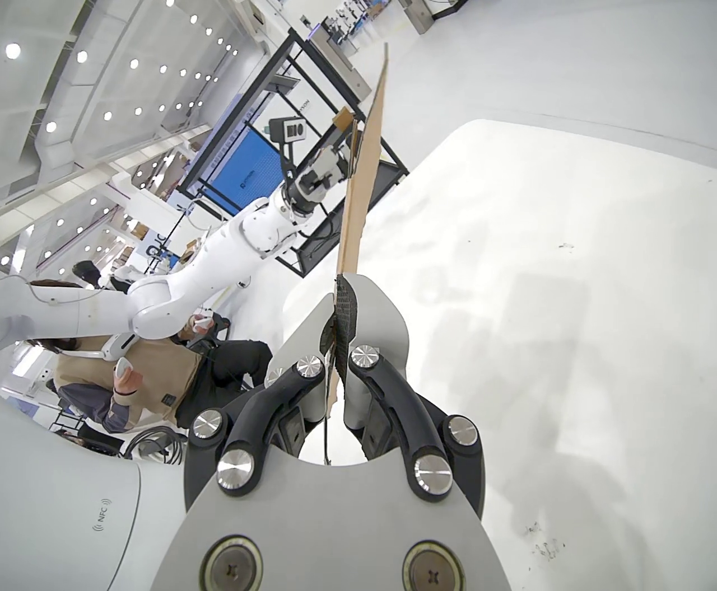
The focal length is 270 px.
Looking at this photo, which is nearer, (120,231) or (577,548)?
(577,548)

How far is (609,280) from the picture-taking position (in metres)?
0.221

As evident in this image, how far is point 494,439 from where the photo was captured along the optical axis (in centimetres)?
23.3

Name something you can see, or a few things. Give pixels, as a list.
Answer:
- carton [361,184]

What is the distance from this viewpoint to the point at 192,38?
4457 mm

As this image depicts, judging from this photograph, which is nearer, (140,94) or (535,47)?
(535,47)

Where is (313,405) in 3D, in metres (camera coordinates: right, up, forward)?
(-0.009, -0.037, 0.088)

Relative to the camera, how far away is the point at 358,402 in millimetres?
88

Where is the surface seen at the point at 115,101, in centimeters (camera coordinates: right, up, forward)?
(-382.8, 329.8, 439.4)

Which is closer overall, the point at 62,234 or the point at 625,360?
the point at 625,360

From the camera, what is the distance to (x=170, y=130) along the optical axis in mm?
5138

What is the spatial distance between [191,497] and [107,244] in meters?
6.168

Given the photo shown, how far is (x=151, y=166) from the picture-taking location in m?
4.910

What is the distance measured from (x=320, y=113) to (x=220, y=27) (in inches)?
124.01

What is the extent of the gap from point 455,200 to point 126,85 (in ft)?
21.064

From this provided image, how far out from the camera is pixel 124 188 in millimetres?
4416

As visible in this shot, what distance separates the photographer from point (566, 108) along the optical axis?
108.5cm

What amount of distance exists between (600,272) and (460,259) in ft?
0.512
